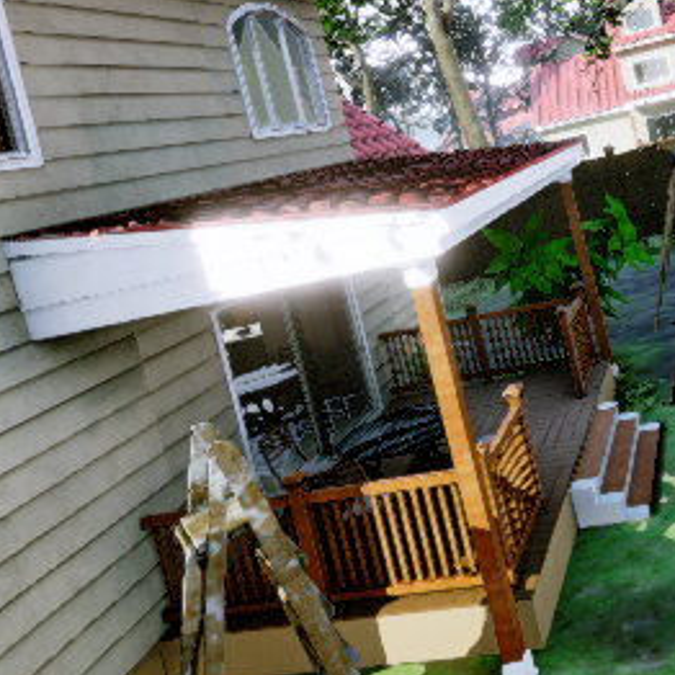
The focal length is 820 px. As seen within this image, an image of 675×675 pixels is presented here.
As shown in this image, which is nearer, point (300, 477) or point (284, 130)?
point (300, 477)

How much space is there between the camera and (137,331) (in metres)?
7.54

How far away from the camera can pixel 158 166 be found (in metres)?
7.93

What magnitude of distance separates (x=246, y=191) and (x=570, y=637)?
15.4 ft

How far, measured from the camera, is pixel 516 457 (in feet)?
22.5

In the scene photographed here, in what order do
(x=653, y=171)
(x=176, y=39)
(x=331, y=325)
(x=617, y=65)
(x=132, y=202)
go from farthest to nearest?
(x=617, y=65)
(x=653, y=171)
(x=331, y=325)
(x=176, y=39)
(x=132, y=202)

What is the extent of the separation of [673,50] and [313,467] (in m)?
35.9

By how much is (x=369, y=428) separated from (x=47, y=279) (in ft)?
10.4

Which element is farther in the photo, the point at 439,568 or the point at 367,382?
the point at 367,382

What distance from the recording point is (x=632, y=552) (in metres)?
6.80

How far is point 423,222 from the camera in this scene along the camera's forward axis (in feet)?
16.9

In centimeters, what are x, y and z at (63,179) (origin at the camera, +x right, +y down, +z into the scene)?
(-206, -130, 695)

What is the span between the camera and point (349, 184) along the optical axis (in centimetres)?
746

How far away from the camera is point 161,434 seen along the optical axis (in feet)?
25.1

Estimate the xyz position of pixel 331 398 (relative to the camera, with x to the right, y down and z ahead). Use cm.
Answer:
(1, 76, 1266)

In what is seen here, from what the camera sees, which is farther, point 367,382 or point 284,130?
point 367,382

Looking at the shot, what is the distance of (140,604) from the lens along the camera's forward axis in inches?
288

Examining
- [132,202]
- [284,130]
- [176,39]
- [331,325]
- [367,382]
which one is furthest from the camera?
[331,325]

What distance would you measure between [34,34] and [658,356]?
8.36m

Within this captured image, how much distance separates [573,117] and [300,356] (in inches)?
1362

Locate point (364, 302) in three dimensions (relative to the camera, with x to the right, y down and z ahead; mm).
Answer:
(410, -513, 11288)

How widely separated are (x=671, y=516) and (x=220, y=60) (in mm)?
6385

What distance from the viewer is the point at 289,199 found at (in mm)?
6575
